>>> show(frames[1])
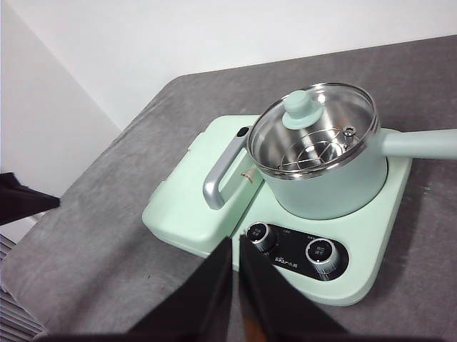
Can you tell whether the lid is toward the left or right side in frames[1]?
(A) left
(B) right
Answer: (B) right
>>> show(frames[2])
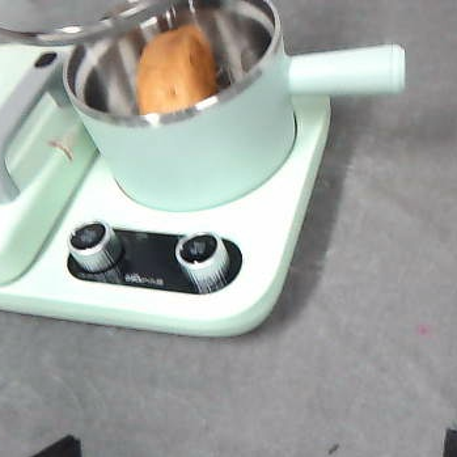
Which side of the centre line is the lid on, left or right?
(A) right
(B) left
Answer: (B) left
